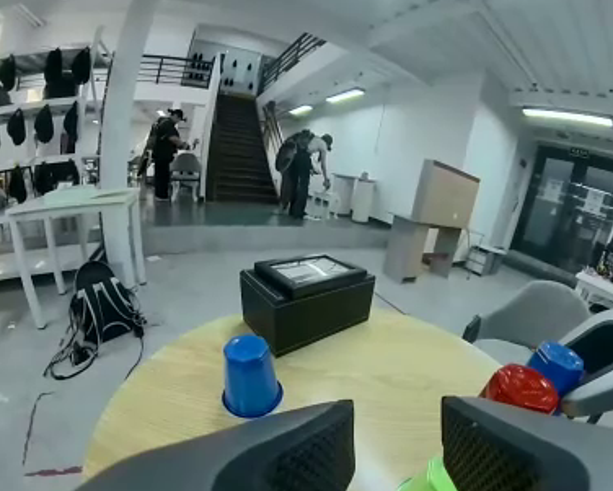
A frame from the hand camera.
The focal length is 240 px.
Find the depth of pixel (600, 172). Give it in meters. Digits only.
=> 2.30
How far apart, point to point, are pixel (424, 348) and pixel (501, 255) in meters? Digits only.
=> 3.93
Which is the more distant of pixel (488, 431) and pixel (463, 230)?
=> pixel (463, 230)
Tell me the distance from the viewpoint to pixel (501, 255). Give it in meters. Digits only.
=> 3.09
